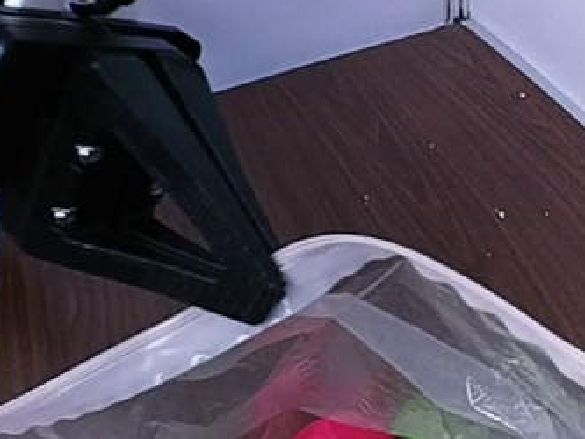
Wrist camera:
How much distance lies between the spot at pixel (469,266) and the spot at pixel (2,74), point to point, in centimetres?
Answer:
47.9 centimetres
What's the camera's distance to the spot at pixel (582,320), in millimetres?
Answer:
479 millimetres
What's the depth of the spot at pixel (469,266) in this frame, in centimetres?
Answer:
53.8 centimetres
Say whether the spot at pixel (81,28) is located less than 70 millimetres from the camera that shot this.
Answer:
no
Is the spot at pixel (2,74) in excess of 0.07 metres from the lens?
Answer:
yes
